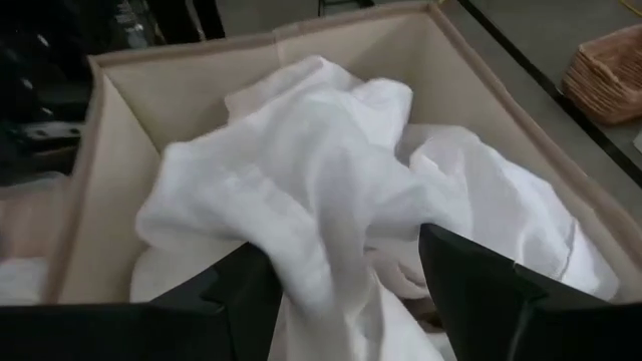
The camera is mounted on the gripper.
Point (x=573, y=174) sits 6.6 in from the camera.
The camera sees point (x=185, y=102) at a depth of 10.5 in.
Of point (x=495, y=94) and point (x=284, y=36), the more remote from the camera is point (x=284, y=36).
